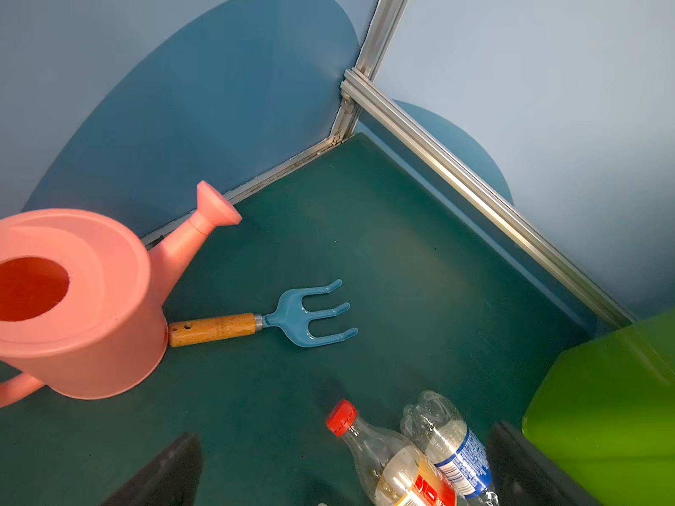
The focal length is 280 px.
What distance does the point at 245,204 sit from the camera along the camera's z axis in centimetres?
38.7

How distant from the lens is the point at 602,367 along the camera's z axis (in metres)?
0.36

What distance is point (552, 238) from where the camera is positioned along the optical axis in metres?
0.49

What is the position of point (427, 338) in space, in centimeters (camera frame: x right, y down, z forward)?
(12.5, 11.2, 38.5)

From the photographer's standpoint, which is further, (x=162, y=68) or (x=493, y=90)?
(x=493, y=90)

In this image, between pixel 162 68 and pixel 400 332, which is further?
pixel 400 332

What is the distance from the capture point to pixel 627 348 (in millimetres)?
359

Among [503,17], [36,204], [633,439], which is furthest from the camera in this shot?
[503,17]

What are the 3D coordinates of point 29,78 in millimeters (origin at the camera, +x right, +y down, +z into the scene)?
(-199, -105, 195)

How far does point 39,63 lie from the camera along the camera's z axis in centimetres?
19.4

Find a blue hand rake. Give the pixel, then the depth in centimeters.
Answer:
(305, 316), 32.9 centimeters

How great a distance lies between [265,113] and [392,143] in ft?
0.86

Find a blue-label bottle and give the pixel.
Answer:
(453, 442)

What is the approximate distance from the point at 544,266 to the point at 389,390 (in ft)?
1.15

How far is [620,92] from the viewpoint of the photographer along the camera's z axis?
1.237ft

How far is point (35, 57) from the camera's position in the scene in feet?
0.63

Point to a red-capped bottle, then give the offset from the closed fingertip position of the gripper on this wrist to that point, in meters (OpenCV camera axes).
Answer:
[392,460], offset (0.048, 0.114, 0.150)

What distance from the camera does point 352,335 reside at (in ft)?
1.13

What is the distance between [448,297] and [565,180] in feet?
0.83

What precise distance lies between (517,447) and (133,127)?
0.34m
